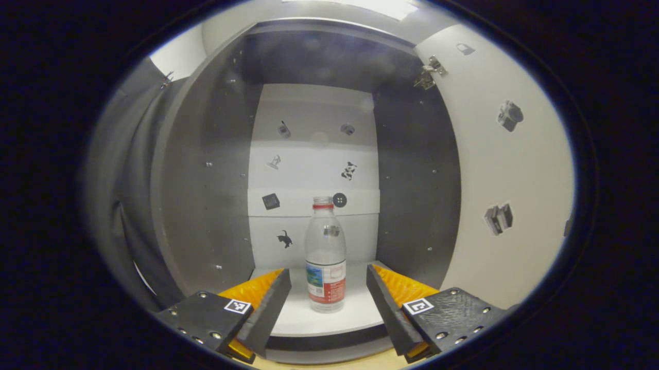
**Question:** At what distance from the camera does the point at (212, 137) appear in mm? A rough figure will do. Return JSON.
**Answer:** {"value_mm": 178}

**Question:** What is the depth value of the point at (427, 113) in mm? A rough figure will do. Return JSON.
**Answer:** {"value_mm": 252}

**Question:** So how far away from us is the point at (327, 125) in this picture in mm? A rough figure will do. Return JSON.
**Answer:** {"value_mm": 437}

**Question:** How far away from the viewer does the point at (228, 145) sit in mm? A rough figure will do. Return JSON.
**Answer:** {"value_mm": 242}

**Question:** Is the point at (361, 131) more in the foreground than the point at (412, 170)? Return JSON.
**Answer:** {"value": false}

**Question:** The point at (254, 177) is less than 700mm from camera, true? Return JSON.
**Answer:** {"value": true}

